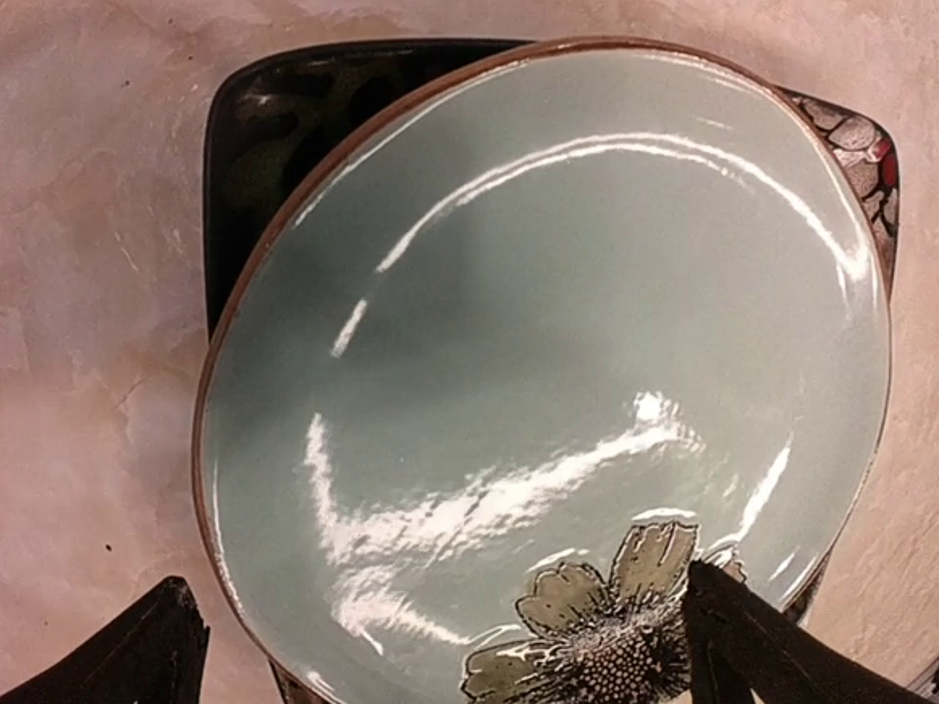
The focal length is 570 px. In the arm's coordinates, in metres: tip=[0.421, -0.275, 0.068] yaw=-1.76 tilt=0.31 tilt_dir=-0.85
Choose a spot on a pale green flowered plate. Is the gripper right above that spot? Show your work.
Pale green flowered plate: pixel (545, 375)
Spot straight below the gripper: (409, 517)
Error right in the picture ≈ 0.033 m
Error up in the picture ≈ 0.032 m
Picture right, in the arm's axes = (cos(yaw), sin(yaw)) = (cos(-1.76), sin(-1.76)) = (-0.188, -0.982)
Picture up, in the arm's axes = (-sin(yaw), cos(yaw)) = (0.982, -0.188)
Move = error right * picture right + error up * picture up = 0.033 * (-0.188, -0.982) + 0.032 * (0.982, -0.188) = (0.025, -0.038) m
Target = tip + move = (0.421, -0.275) + (0.025, -0.038) = (0.446, -0.313) m
Length of the move = sqrt(0.025^2 + (-0.038)^2) = 0.045 m
Lined up (within 0.02 m)? 0.045 >= 0.02, so no
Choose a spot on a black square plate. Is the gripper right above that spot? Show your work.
Black square plate: pixel (278, 125)
Spot straight below the gripper: (409, 517)
Error right in the picture ≈ -0.024 m
Error up in the picture ≈ 0.086 m
Picture right, in the arm's axes = (cos(yaw), sin(yaw)) = (cos(-1.76), sin(-1.76)) = (-0.188, -0.982)
Picture up, in the arm's axes = (-sin(yaw), cos(yaw)) = (0.982, -0.188)
Move = error right * picture right + error up * picture up = -0.024 * (-0.188, -0.982) + 0.086 * (0.982, -0.188) = (0.089, 0.007) m
Target = tip + move = (0.421, -0.275) + (0.089, 0.007) = (0.510, -0.268) m
Length of the move = sqrt(0.089^2 + 0.007^2) = 0.089 m
Lined up (within 0.02 m)? 0.089 >= 0.02, so no
